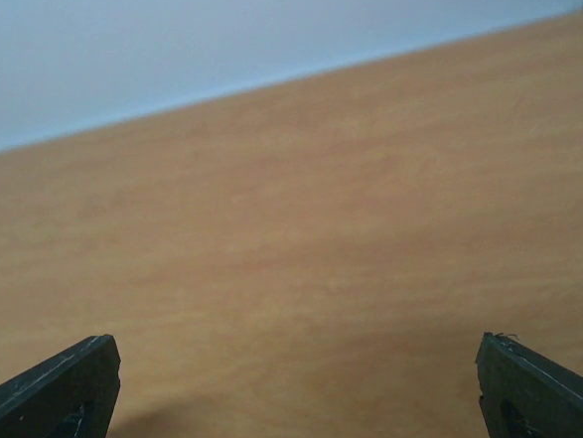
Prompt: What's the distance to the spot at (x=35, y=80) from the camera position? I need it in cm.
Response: I'd estimate 50.7 cm.

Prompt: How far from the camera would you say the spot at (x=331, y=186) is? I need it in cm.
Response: Somewhere near 31.5 cm.

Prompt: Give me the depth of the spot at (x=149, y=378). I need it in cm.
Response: 23.5 cm.

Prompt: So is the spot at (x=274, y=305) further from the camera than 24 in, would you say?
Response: no

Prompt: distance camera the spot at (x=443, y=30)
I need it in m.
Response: 0.444 m from the camera.

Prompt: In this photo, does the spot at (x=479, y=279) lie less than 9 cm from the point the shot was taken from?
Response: no

